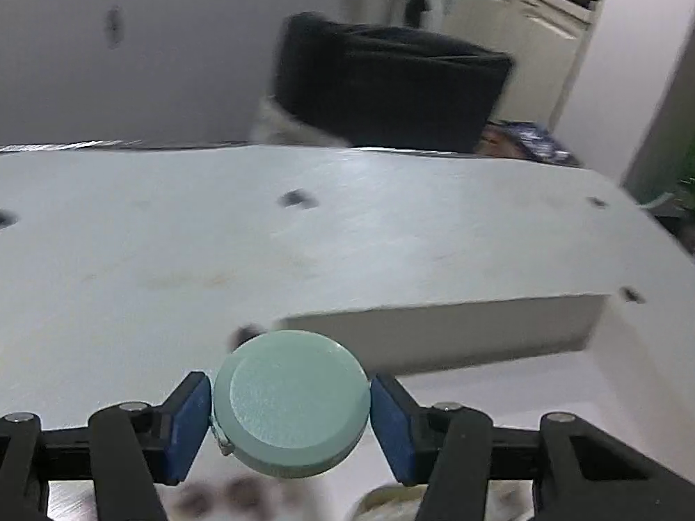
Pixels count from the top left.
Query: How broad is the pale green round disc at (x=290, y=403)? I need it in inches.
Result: 1.6 in
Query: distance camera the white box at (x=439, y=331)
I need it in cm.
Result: 31.5 cm
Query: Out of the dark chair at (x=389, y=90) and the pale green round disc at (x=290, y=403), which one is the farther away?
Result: The dark chair
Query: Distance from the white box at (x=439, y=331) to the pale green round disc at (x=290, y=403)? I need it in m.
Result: 0.207 m
